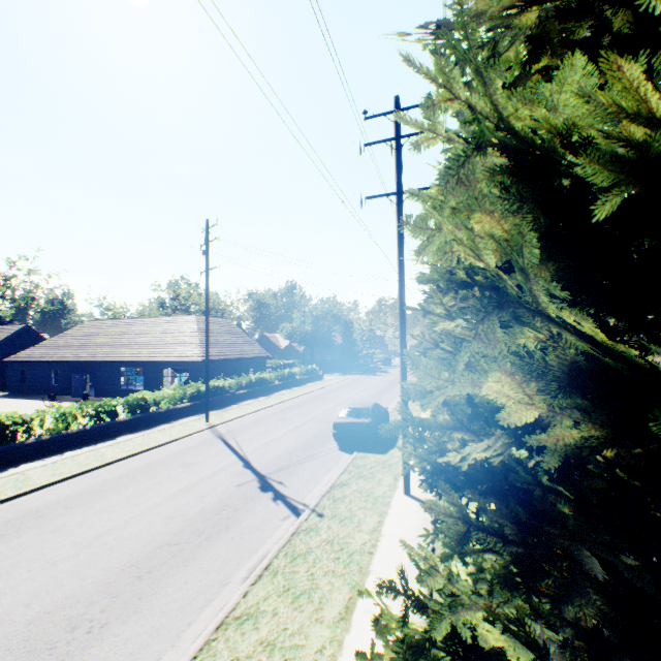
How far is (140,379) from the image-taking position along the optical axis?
42.2 meters

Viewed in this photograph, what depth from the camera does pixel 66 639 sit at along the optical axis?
5.07m

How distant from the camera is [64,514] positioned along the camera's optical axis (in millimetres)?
8906

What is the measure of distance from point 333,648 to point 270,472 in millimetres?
7305

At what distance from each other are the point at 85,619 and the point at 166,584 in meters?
1.24

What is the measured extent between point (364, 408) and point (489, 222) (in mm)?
14473

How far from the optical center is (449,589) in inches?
75.8

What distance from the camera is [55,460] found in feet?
42.9

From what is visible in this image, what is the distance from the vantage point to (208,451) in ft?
46.3

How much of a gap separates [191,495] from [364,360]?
202 feet

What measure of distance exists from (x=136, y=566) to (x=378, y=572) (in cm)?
490

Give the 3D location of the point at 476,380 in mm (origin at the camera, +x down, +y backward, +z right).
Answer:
(189, -1247, 551)

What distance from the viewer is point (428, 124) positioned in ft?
5.28

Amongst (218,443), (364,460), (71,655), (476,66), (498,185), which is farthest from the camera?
(218,443)

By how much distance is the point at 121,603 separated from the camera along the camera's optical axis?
5.77 metres

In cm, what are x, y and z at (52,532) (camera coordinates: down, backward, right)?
(492, -805, -678)

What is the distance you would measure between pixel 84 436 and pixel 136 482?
6566 millimetres

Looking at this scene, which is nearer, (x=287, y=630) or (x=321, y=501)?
(x=287, y=630)

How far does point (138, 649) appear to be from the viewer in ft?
16.1

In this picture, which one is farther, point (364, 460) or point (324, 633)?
point (364, 460)

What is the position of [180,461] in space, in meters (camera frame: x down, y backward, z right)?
(5.15, -13.02, -5.92)

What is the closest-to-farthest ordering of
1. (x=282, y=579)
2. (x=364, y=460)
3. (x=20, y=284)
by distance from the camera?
1. (x=282, y=579)
2. (x=364, y=460)
3. (x=20, y=284)

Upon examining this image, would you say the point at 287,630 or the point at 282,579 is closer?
the point at 287,630
